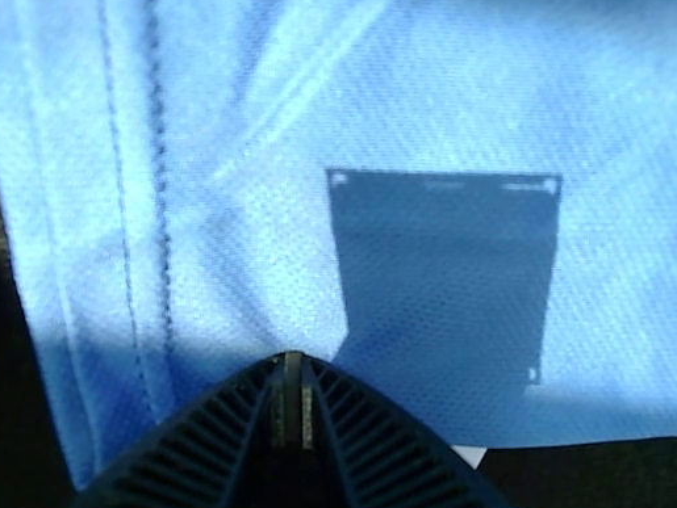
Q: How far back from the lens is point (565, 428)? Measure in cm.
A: approximately 13.4 centimeters
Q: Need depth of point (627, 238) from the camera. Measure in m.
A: approximately 0.125 meters
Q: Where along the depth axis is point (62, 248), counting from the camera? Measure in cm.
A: approximately 11.8 centimeters
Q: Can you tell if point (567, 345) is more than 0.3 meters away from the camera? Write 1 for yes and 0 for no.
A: 0
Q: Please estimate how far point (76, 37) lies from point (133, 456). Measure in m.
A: approximately 0.075 meters
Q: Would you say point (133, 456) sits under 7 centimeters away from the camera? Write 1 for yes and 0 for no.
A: 0
